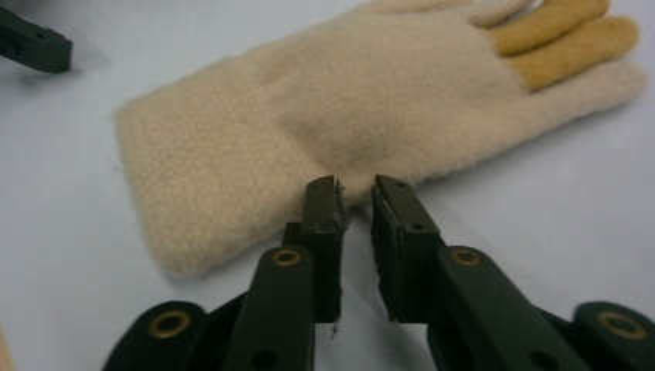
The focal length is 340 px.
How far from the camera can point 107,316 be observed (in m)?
0.11

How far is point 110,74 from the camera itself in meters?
0.17

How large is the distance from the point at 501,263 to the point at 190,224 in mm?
96

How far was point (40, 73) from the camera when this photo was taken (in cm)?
17.5

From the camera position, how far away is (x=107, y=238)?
12.7 centimetres

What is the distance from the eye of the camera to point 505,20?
0.471ft

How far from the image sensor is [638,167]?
0.373 feet

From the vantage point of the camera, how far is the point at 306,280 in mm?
62

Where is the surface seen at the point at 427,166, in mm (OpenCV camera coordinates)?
(31, -6, 103)

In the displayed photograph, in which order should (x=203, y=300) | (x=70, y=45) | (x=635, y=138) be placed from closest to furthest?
(x=203, y=300) → (x=635, y=138) → (x=70, y=45)

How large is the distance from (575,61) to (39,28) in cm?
22.3

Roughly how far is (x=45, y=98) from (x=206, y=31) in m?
0.09

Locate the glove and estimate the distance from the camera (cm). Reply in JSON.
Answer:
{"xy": [348, 116], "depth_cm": 10.5}

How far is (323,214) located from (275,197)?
1.06 inches

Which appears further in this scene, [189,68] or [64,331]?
[189,68]

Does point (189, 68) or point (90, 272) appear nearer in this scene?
point (90, 272)

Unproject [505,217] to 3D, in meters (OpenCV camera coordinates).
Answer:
(0.060, 0.010, 0.111)

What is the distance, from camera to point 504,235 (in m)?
0.11
